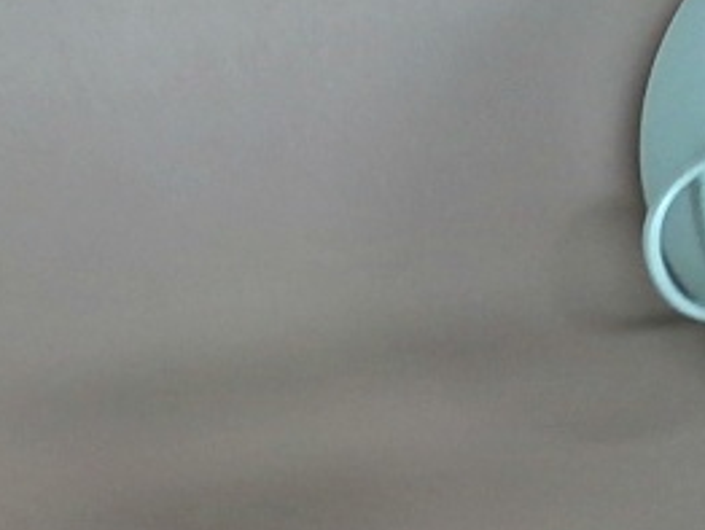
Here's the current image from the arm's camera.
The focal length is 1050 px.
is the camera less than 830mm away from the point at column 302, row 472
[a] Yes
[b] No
[a] Yes
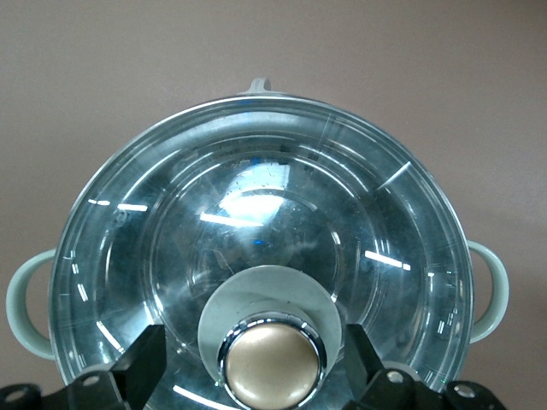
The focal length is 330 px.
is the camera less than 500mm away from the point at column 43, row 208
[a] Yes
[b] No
[a] Yes
